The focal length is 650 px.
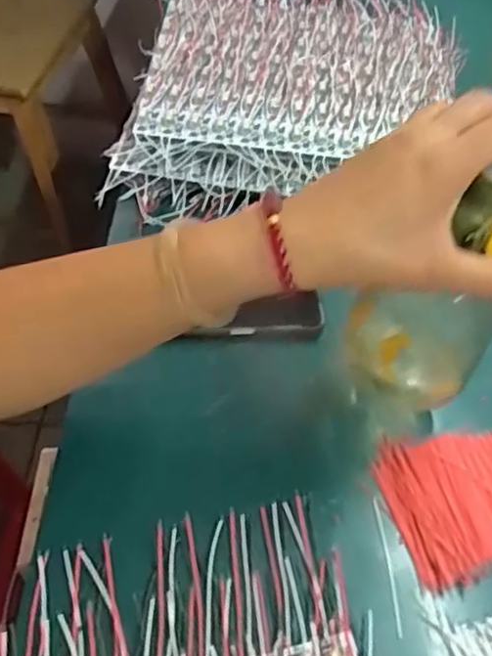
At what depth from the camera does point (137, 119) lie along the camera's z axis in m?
0.56

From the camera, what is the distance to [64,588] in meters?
0.37

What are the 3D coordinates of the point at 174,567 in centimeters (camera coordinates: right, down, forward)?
(-4.0, 13.8, 38.5)

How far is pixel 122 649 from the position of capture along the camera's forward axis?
0.35m

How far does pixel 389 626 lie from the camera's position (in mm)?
376

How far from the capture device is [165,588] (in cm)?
37.7

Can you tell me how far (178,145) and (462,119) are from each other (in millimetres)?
304

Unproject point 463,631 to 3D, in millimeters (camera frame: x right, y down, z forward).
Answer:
(126, 174, 373)

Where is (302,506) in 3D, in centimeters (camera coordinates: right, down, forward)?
(3.7, 11.2, 41.4)

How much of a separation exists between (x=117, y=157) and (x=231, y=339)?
0.20m

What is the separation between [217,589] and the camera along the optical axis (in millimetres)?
377

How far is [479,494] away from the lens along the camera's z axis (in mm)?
416

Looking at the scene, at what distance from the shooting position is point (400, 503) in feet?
1.35

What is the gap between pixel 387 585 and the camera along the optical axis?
0.39m
